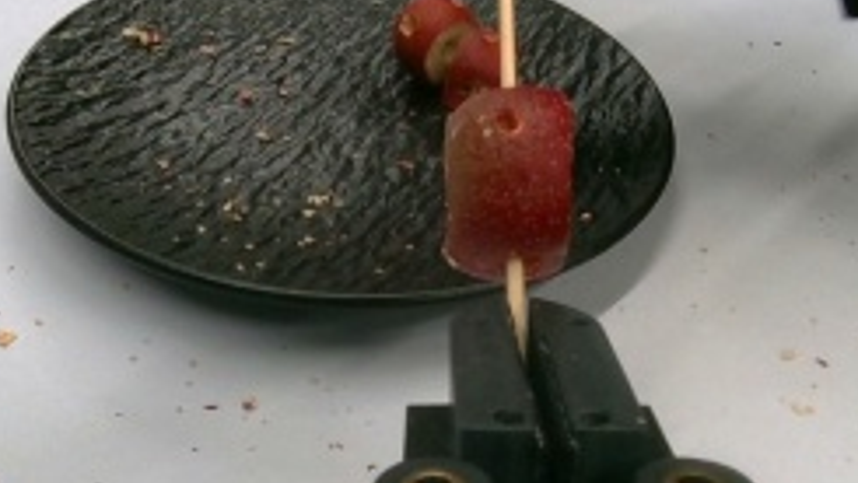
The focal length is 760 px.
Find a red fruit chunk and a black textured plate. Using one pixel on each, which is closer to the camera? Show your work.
Red fruit chunk: at (509, 131), depth ≈ 9.7 cm
Black textured plate: at (225, 124), depth ≈ 24.3 cm
Compare the depths: 9.7 < 24.3
Answer: red fruit chunk
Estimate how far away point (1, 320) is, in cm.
19.3
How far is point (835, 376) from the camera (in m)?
0.209
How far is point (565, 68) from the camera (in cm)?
28.2
